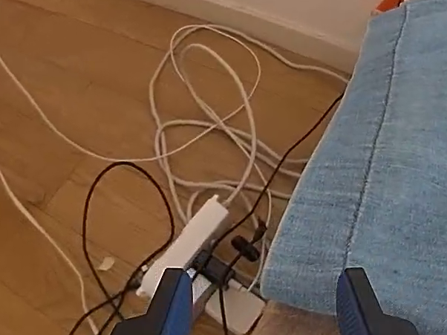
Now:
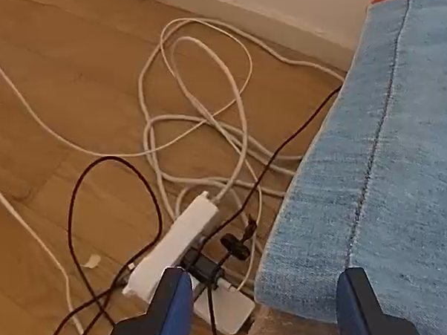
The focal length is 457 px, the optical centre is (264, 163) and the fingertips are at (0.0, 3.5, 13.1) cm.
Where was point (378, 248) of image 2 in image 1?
[374, 246]
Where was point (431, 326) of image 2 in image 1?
[421, 317]
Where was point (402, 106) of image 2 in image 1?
[398, 113]
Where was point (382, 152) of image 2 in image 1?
[379, 158]
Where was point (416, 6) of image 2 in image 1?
[413, 16]
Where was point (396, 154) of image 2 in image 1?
[391, 159]
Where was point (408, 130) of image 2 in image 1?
[402, 136]
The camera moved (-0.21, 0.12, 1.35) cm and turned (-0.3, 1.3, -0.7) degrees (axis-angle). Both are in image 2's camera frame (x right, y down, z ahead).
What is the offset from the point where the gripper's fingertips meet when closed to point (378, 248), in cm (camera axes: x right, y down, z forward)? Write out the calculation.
Match in image 1: (374, 246)
Lens distortion: small
Corrected for the turn = (374, 246) rotated by (0.3, -1.3, 0.7) degrees = (362, 244)
Disparity in x = 362 − 378 = -16 px
Pixels from centre = 362 − 264 = 98 px
Depth = (focal length × move right − pixels from centre × move ahead) ÷ disparity = (457 × (-0.21) − 98 × 1.35) ÷ (-16) = (-95.97 − 132.3) ÷ (-16) = -228.27 ÷ (-16) = 14.3 cm
Right of the camera ≈ 3.7 cm
Down from the camera ≈ 2.7 cm
From the fingertips = (right, down, depth) − fingertips = (3.7, 2.7, 14.3) − (0.0, 3.5, 13.1) = (3.7, -0.8, 1.2) cm
Between the fingers? maybe
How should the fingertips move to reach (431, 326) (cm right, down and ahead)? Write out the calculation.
Match in image 1: (421, 317)
Lens distortion: large, but it has little effect on this depth
Corrected for the turn = (421, 317) rotated by (0.3, -1.3, 0.7) degrees = (407, 315)
Disparity in x = 407 − 431 = -24 px
Pixels from centre = 407 − 264 = 143 px
Depth = (focal length × move right − pixels from centre × move ahead) ÷ disparity = (457 × (-0.21) − 143 × 1.35) ÷ (-24) = (-95.97 − 193.05) ÷ (-24) = -289.02 ÷ (-24) = 12.0 cm
Right of the camera ≈ 4.8 cm
Down from the camera ≈ 4.7 cm
From the fingertips = (right, down, depth) − fingertips = (4.8, 4.7, 12.0) − (0.0, 3.5, 13.1) = (4.8, 1.2, -1.1) cm
Between the fingers? maybe
